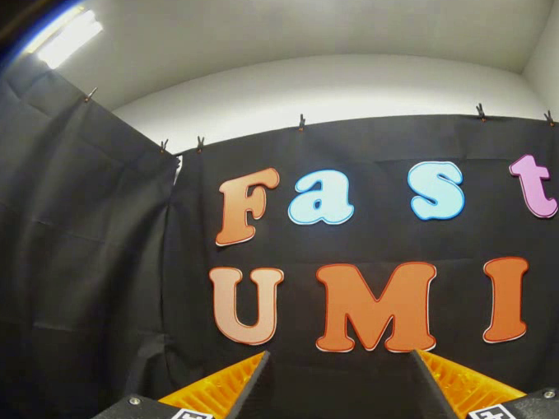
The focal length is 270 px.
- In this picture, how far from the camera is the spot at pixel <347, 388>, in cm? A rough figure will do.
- 58 cm
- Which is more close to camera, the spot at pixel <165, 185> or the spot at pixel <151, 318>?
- The spot at pixel <151, 318>
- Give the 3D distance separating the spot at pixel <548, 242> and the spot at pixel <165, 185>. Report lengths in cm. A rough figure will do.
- 156 cm
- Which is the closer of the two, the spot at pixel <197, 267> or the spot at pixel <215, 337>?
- The spot at pixel <215, 337>
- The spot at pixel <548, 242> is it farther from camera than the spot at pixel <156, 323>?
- No
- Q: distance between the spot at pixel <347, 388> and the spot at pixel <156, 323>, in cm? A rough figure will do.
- 76 cm
